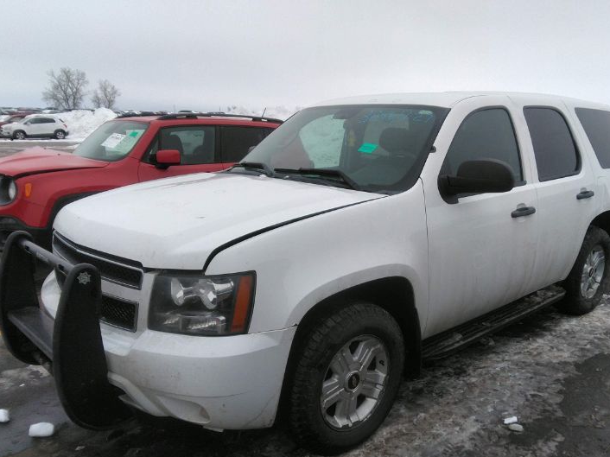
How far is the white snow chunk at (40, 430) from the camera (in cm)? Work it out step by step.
Endpoints: (28, 430), (55, 430)
Physical size ~ 15.3 cm
Size in the image = 55 - 28 = 27 px
Focal length ~ 530 px
Distance from the camera = focal length * physical size / size in the image = 530 * 15.3 / 27 = 300.3 cm
